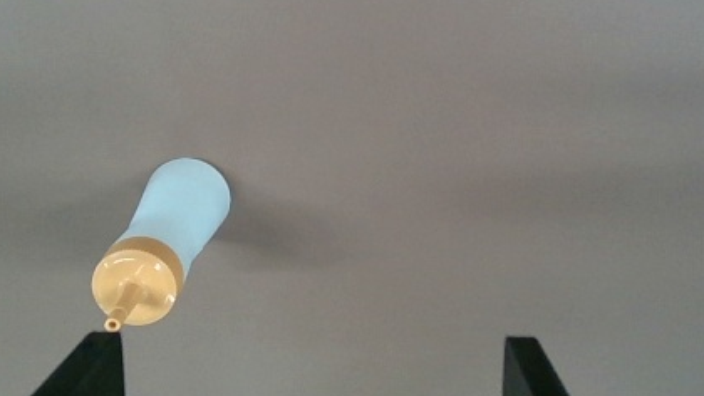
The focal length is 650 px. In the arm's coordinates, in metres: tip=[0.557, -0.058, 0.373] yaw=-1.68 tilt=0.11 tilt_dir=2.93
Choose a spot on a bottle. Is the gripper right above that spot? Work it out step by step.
Bottle: pixel (139, 279)
Going straight down, the gripper lands at: (348, 82)
Offset right in the picture: about -0.126 m
Offset up in the picture: about -0.092 m
Picture right, in the arm's axes = (cos(yaw), sin(yaw)) = (cos(-1.68), sin(-1.68)) = (-0.109, -0.994)
Picture up, in the arm's axes = (-sin(yaw), cos(yaw)) = (0.994, -0.109)
Move = offset right * picture right + offset up * picture up = -0.126 * (-0.109, -0.994) + (-0.092) * (0.994, -0.109) = (-0.078, 0.135) m
Target = tip + move = (0.557, -0.058) + (-0.078, 0.135) = (0.479, 0.077) m
Length of the move = sqrt((-0.078)^2 + 0.135^2) = 0.156 m
Lined up (within 0.02 m)? 0.156 >= 0.02, so no
